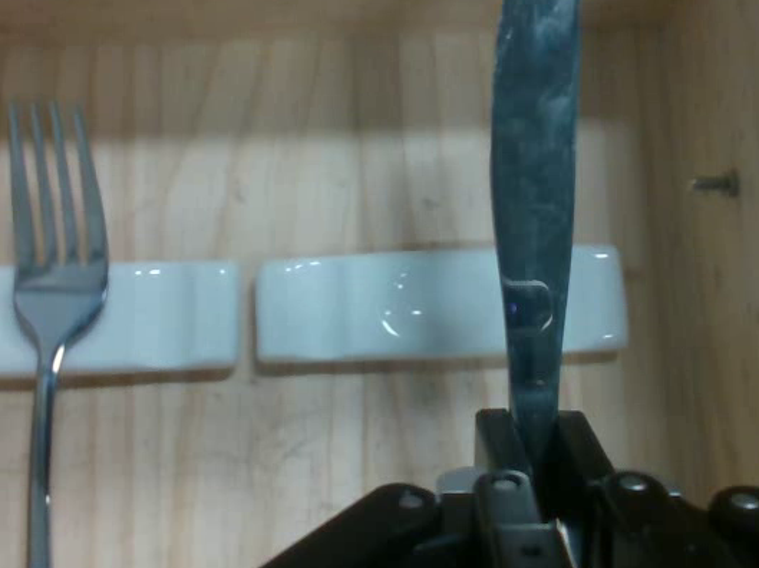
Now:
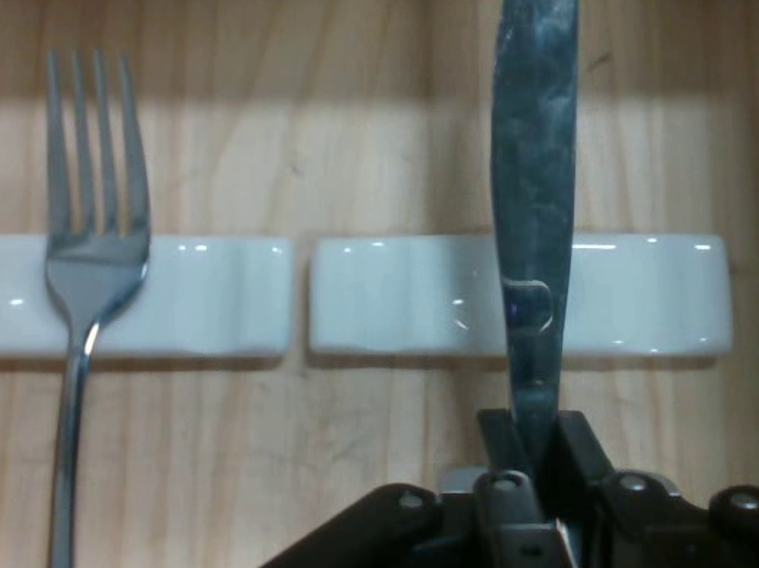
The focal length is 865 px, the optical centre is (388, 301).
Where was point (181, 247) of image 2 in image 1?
[137, 272]
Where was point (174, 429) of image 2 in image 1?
[137, 438]
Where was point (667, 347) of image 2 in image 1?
[576, 344]
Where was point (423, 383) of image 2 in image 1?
[362, 386]
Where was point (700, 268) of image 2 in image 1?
[600, 274]
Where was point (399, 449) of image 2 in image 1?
[342, 447]
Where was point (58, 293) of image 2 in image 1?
[26, 318]
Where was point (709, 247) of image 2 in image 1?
[607, 255]
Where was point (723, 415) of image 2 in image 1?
[625, 402]
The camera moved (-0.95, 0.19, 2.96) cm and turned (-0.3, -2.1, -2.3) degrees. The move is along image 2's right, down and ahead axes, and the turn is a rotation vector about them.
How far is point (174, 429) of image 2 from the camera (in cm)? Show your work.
In image 1: (137, 438)
Lens distortion: small
Corrected for the turn = (137, 438) rotated by (0.3, 2.1, 2.3) degrees = (166, 423)
Shift in x = 166 − 174 = -8 px, too small to triangulate
Depth by eye ≈ 24.6 cm
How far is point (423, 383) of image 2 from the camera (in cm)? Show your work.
In image 1: (362, 386)
Lens distortion: small
Corrected for the turn = (362, 386) rotated by (0.3, 2.1, 2.3) degrees = (390, 381)
Shift in x = 390 − 423 = -33 px
Pixels from centre = 390 − 388 = 2 px
Depth = (focal length × move right − pixels from centre × move ahead) ÷ shift = (865 × (-0.95) − 2 × 2.96) ÷ (-33) = (-821.75 − 5.92) ÷ (-33) = -827.67 ÷ (-33) = 25.1 cm
